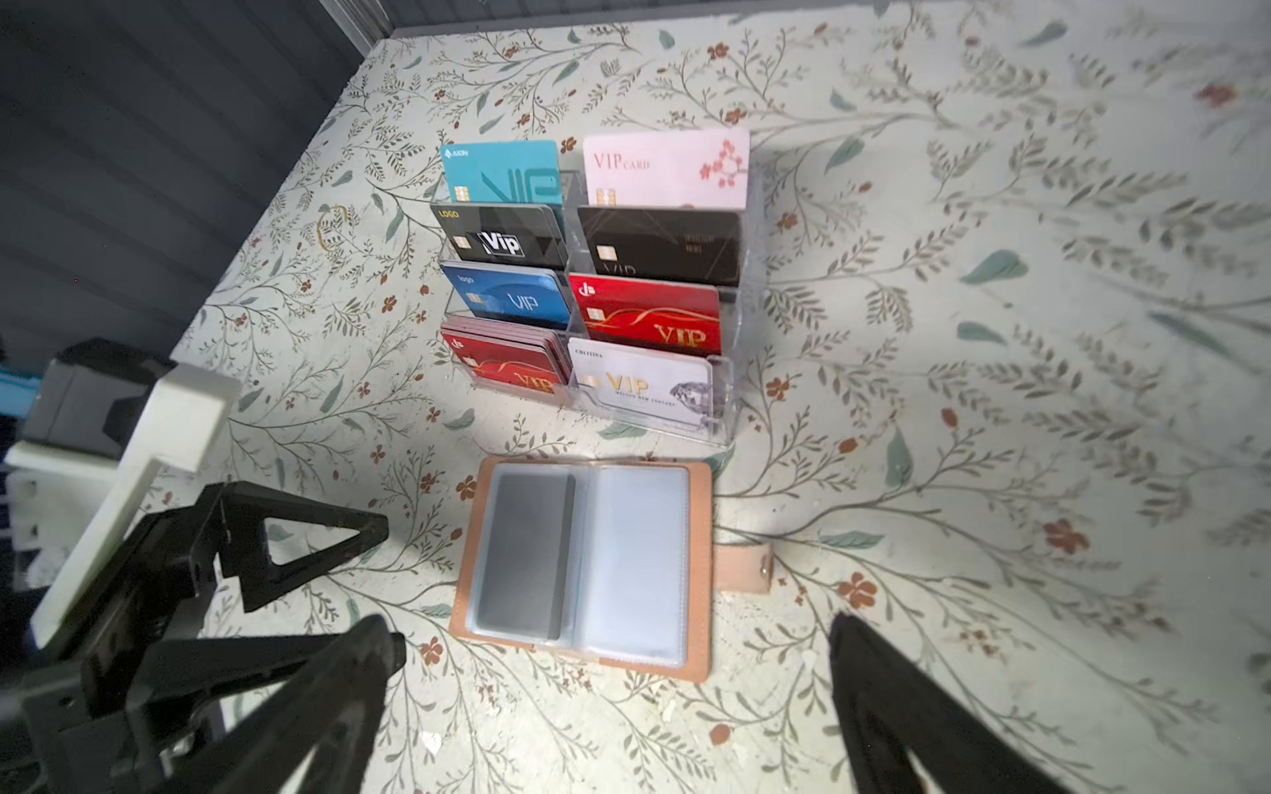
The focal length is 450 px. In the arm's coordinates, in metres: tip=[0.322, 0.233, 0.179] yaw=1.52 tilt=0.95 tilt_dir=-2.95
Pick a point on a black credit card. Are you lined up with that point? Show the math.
Black credit card: pixel (664, 243)
Going straight down, the gripper lands at: (701, 624)
Gap right in the image ≈ 0.006 m (as if seen from straight overhead; perspective puts the point's pixel left of the landing spot)
Gap up in the image ≈ 0.167 m
Image right, in the arm's axes = (cos(yaw), sin(yaw)) = (cos(1.52), sin(1.52)) = (0.051, 0.999)
Image up, in the arm's axes = (-sin(yaw), cos(yaw)) = (-0.999, 0.051)
Move = gap right × image right + gap up × image up = 0.006 × (0.051, 0.999) + 0.167 × (-0.999, 0.051) = (-0.167, 0.015) m
Goal = tip + move = (0.322, 0.233) + (-0.167, 0.015) = (0.155, 0.248) m
Length of the move = √((-0.167)² + 0.015²) = 0.168 m
Lined up (within 0.02 m)? 0.168 ≥ 0.02, so no
